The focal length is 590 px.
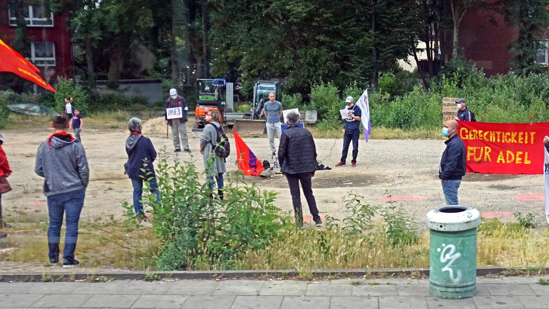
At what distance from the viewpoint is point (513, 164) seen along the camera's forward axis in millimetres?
12750

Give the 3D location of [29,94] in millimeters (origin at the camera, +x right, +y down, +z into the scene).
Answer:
(-15843, -3908, 38219)

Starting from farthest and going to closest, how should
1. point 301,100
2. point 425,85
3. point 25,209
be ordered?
point 425,85 → point 301,100 → point 25,209

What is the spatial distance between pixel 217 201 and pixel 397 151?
38.8 ft

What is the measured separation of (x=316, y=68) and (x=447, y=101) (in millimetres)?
14595

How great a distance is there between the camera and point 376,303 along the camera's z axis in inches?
208

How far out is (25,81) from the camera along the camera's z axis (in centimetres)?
3772

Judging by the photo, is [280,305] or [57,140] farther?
[57,140]

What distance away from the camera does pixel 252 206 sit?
22.7 feet

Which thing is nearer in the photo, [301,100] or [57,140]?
[57,140]

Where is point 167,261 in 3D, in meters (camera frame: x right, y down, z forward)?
(-1.14, 1.14, 6.30)

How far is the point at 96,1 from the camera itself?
37938 mm

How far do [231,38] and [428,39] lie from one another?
514 inches

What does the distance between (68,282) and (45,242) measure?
1.67 metres

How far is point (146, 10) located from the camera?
38062 mm

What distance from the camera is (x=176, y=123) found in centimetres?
1652

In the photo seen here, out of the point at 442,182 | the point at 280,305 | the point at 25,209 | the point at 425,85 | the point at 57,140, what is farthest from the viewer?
the point at 425,85

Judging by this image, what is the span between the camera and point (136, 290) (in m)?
5.76

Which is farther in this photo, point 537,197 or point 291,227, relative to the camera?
point 537,197

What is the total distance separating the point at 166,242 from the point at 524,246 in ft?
13.3

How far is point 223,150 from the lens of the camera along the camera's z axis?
9078 millimetres

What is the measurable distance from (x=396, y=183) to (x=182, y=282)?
723cm

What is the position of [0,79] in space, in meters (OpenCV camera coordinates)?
(-16.80, -4.56, 36.19)
